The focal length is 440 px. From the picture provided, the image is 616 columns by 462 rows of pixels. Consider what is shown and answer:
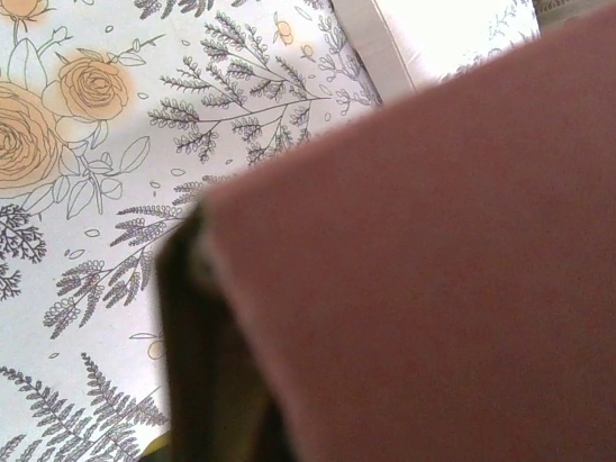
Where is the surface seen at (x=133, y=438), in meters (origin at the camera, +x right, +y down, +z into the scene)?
(-0.075, 0.089, 0.187)

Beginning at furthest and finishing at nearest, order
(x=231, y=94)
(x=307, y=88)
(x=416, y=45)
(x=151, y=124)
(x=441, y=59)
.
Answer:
(x=441, y=59), (x=416, y=45), (x=307, y=88), (x=231, y=94), (x=151, y=124)

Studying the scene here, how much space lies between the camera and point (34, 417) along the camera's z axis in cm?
16.4

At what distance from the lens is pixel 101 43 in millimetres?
188

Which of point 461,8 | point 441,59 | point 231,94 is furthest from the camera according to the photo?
point 461,8

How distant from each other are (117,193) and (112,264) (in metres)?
0.030

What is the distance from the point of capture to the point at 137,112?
0.197 meters

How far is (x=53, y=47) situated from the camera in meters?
0.176

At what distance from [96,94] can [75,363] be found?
110 millimetres

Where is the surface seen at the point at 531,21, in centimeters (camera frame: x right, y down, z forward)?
(27.8, -26.1, 53.5)

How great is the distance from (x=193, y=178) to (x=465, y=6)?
28.1cm

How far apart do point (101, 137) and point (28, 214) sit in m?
0.043

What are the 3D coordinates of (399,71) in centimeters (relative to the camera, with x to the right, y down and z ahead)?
(6.1, -10.6, 28.9)

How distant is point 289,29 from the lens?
261 mm

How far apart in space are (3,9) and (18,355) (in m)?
0.129

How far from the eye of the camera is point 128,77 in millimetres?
195

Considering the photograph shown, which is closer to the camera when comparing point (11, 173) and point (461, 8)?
point (11, 173)

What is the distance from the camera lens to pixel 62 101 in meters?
0.177

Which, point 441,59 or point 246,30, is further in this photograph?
point 441,59

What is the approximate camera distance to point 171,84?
8.22 inches

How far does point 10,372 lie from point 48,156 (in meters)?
0.082

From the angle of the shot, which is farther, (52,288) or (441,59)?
(441,59)

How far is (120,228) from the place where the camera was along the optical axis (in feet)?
0.620
